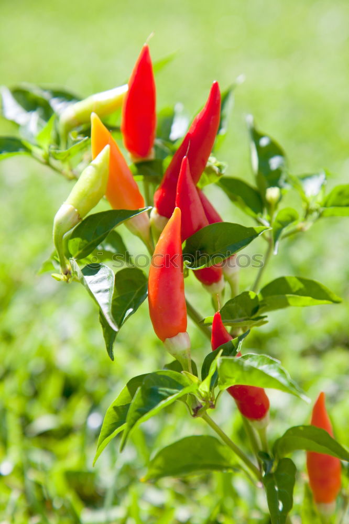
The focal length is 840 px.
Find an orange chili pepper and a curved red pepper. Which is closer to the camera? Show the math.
Orange chili pepper: pixel (323, 462), depth ≈ 35.0 cm
Curved red pepper: pixel (195, 153), depth ≈ 30.0 cm
Comparison: 30.0 < 35.0
Closer to the camera: curved red pepper
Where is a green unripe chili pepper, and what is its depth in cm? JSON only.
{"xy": [80, 202], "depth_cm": 28.8}
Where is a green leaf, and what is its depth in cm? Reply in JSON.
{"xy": [192, 458], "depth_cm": 34.3}
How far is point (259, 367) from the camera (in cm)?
26.2
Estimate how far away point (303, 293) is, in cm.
31.0
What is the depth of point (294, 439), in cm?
31.8
